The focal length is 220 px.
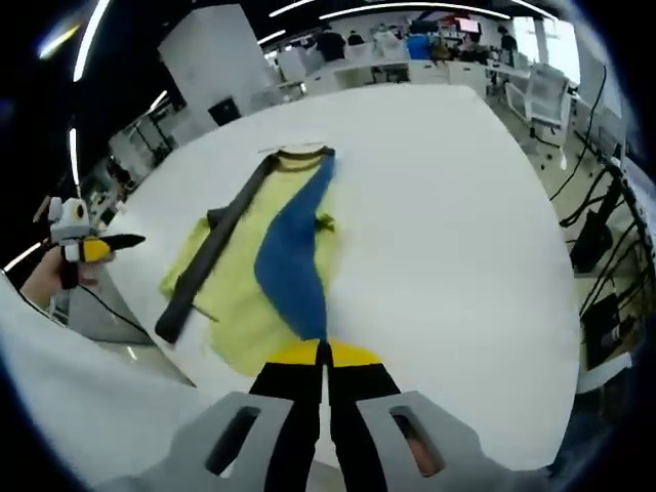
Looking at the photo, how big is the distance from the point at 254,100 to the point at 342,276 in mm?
3287

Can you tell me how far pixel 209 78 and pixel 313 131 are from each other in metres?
2.965

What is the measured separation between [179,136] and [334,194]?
2257mm

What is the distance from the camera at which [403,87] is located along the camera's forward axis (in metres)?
0.707

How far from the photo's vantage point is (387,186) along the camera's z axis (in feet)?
1.102

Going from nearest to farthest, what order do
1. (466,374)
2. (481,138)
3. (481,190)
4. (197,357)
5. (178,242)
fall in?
(466,374) → (197,357) → (481,190) → (481,138) → (178,242)

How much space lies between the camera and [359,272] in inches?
10.14

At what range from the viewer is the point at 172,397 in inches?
8.09

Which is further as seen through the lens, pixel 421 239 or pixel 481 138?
pixel 481 138

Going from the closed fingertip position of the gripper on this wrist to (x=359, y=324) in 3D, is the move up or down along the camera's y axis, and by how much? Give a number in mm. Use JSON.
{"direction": "down", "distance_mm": 27}

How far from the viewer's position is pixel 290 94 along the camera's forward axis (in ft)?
9.635

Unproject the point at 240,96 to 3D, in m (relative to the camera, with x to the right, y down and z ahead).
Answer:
(-1.171, -2.078, 2.333)

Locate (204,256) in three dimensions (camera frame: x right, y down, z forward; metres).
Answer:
(-0.207, 0.018, 0.335)

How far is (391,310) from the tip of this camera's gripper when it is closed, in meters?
0.108

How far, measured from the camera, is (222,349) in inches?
9.11

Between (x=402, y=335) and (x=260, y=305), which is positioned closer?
(x=402, y=335)

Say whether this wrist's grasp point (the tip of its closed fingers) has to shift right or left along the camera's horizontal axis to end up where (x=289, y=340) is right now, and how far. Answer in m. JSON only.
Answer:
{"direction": "left", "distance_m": 0.050}

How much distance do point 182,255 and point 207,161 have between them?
0.594 meters

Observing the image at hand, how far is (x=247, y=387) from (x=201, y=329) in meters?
0.124

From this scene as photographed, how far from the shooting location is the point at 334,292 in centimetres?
25.1

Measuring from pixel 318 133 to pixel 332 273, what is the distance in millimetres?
461

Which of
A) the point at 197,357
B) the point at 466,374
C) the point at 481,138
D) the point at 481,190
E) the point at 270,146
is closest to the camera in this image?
the point at 466,374

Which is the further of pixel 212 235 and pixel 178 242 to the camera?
pixel 178 242

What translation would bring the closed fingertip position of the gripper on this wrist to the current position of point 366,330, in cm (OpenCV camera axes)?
(3.2, 3.2, 8.4)

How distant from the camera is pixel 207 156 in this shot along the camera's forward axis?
848 millimetres

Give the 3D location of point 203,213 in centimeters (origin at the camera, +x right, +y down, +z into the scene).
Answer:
(-30.5, -8.2, 48.4)

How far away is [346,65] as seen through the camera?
1766 millimetres
